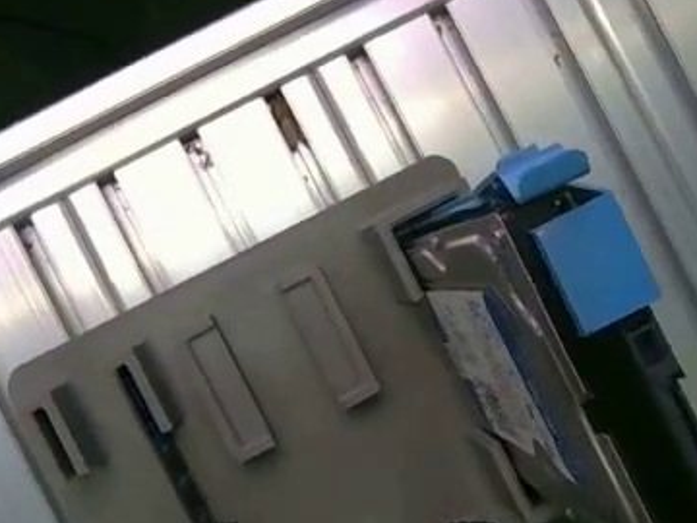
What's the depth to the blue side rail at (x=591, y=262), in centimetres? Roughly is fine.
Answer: 17cm
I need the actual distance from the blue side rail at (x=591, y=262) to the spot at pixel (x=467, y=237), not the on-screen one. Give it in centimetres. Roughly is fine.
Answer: 4cm
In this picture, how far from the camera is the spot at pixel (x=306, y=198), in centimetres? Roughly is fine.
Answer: 33cm
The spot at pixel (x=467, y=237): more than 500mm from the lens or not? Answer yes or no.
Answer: No
